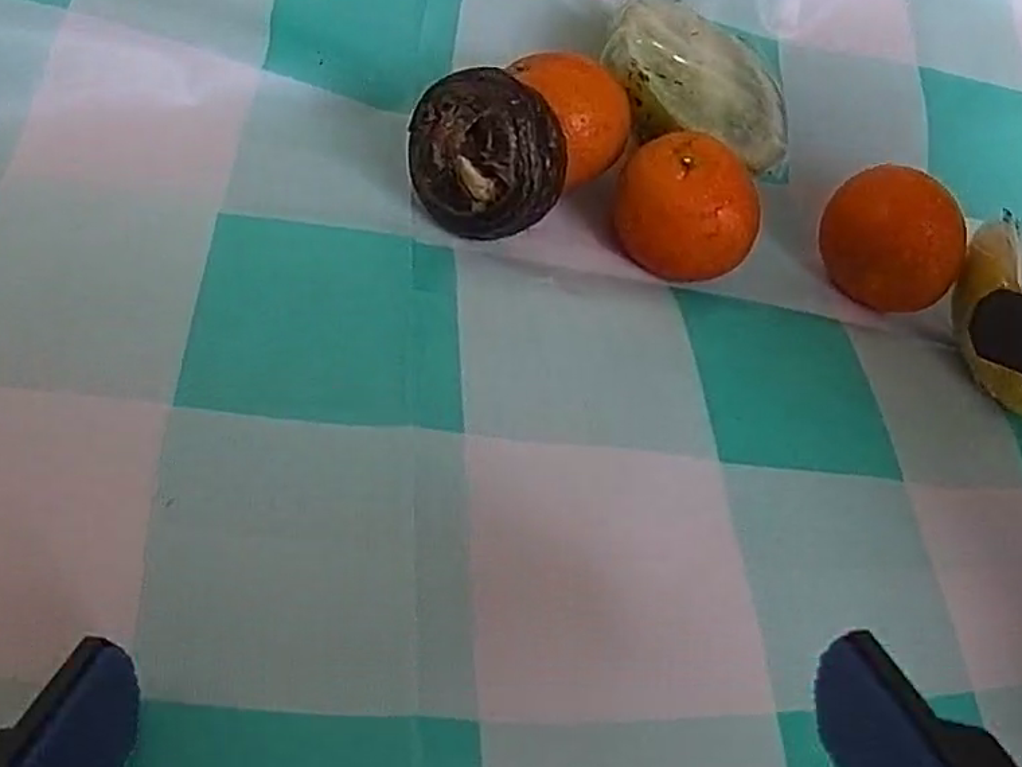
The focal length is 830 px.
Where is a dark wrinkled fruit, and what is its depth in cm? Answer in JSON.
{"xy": [486, 137], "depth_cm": 18.0}
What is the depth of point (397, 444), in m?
0.159
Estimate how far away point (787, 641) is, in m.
0.152
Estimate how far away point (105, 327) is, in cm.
15.8
